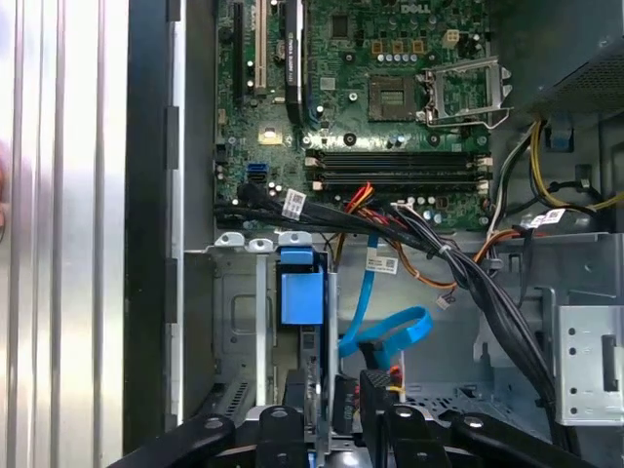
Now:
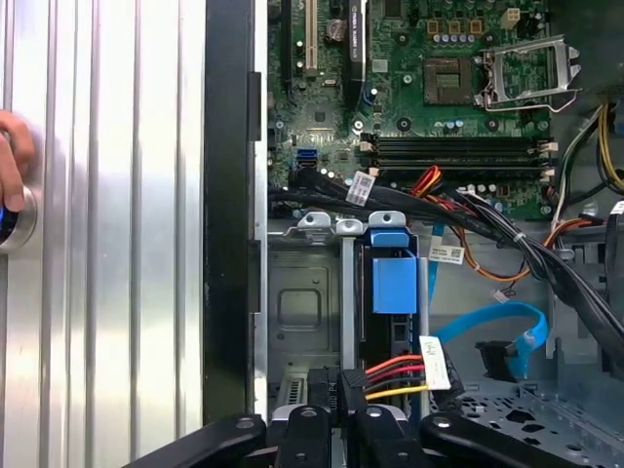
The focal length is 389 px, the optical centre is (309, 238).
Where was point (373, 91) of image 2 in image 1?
[319, 108]
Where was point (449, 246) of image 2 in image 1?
[384, 256]
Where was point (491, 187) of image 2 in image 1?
[430, 200]
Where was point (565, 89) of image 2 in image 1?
[498, 107]
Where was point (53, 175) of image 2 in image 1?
[19, 188]
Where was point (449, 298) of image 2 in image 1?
[394, 304]
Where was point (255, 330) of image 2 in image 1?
[172, 339]
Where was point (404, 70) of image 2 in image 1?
[350, 88]
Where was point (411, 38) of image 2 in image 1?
[358, 57]
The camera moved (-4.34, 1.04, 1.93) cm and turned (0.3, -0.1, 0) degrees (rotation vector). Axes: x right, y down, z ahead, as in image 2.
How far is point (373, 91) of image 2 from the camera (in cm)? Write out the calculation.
Match in image 1: (319, 108)
Lens distortion: small
Without the rotation = (319, 108) rotated by (-0.3, 0.1, 0) degrees = (320, 110)
Disparity in x = 320 - 373 = -53 px
Pixels from centre = 320 - 309 = 11 px
Depth = (focal length · move right - pixels from centre · move ahead) / disparity = (389 · (-4.34) - 11 · 1.93) / (-53) = (-1688.26 - 21.23) / (-53) = -1709.49 / (-53) = 32.3 cm
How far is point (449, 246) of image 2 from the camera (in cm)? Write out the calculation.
Match in image 1: (384, 256)
Lens distortion: small
Without the rotation = (384, 256) rotated by (-0.3, 0.1, 0) degrees = (385, 258)
Disparity in x = 385 - 449 = -64 px
Pixels from centre = 385 - 309 = 76 px
Depth = (focal length · move right - pixels from centre · move ahead) / disparity = (389 · (-4.34) - 76 · 1.93) / (-64) = (-1688.26 - 146.68) / (-64) = -1834.94 / (-64) = 28.7 cm
